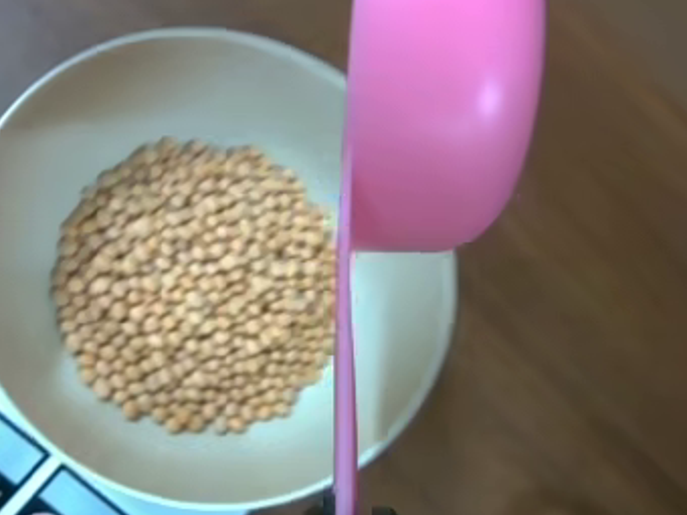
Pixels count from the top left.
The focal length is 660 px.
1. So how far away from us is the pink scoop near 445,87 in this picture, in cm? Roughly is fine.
It's 10 cm away.
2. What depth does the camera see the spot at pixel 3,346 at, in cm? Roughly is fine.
21 cm.
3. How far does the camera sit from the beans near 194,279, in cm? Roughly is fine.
I'd estimate 26 cm.
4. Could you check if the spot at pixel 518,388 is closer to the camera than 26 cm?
No
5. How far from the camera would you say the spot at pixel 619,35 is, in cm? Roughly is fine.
About 46 cm.
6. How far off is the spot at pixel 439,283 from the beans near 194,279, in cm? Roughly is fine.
It's about 10 cm.
